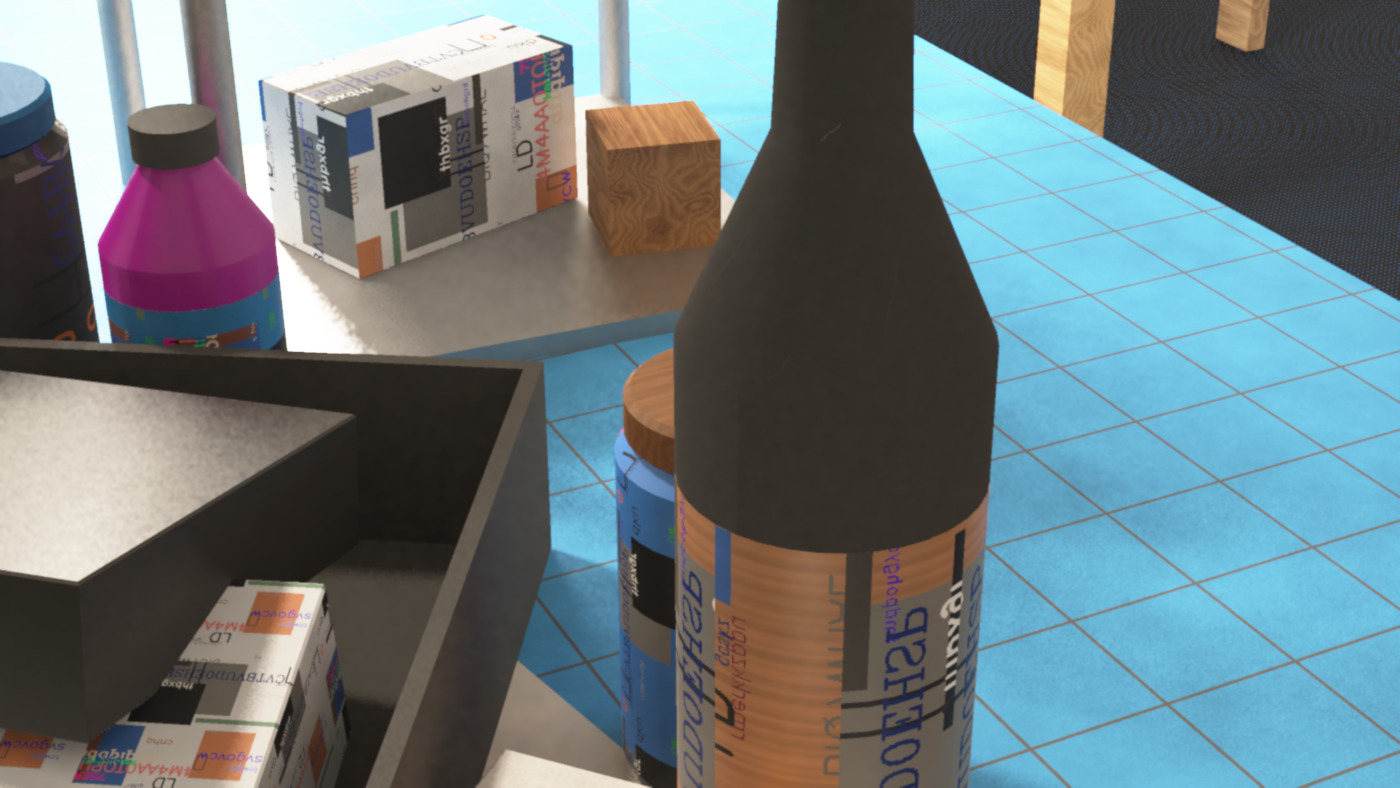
the cube at (653, 177) depth from viewpoint:
95.0 centimetres
additional distance the surface at (519, 100) beyond the surface at (997, 614):
24.7 centimetres
sensor-to-box at (419, 142) distance:
94.0 centimetres
additional distance the surface at (77, 90) beyond the surface at (74, 200):
39.6 centimetres
